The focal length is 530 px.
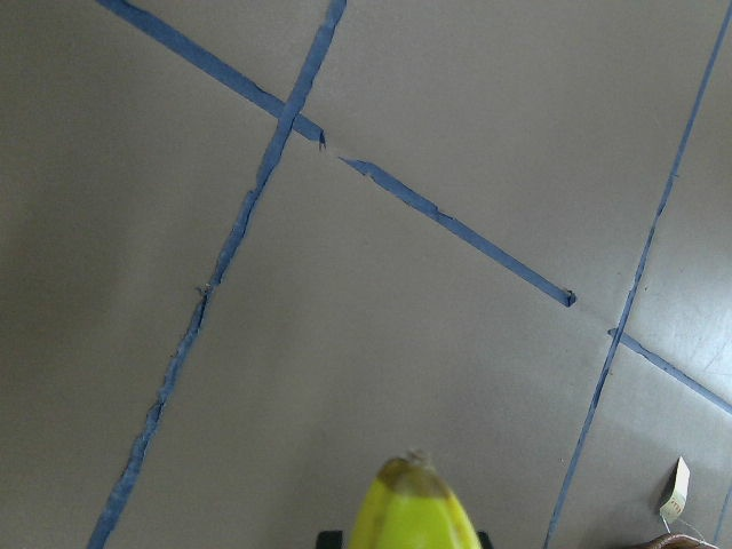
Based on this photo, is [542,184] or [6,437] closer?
[6,437]

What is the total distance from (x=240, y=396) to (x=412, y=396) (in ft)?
0.428

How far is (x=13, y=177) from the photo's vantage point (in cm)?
23.4

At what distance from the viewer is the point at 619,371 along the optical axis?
53.3cm

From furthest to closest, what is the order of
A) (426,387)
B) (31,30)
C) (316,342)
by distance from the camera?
(426,387) → (316,342) → (31,30)

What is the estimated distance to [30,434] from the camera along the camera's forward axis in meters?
0.250

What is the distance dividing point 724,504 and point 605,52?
645mm

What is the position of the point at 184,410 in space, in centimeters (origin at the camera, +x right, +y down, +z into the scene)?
(-9.9, 7.3, 29.1)

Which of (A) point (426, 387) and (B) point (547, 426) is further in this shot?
(B) point (547, 426)

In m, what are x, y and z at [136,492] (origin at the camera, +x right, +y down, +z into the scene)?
(-0.122, 0.114, 0.282)

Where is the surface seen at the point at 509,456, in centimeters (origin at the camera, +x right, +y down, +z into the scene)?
(12.2, 15.3, 45.3)

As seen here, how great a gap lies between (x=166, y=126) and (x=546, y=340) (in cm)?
34.7

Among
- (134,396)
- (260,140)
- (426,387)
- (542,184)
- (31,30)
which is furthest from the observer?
(542,184)

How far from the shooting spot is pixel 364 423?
0.362m

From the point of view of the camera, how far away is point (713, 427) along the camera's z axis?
677 millimetres

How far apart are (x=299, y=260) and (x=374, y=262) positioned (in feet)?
0.182

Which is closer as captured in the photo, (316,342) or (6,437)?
(6,437)

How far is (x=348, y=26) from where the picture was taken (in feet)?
1.042

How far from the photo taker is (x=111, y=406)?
10.60 inches

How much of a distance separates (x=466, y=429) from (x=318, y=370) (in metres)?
0.149

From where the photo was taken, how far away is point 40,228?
0.242 metres

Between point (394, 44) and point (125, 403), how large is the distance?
263 millimetres

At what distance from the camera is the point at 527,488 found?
1.550 ft
